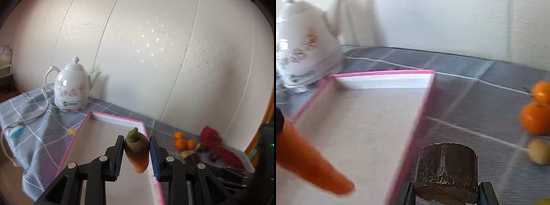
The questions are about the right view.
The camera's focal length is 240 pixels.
the depth at the rough dark-brown cylindrical chunk at [446, 173] (cm)?
11.3 cm.
Is the rough dark-brown cylindrical chunk at [446, 173] more than 6 cm wide, edge to edge?
Nope.
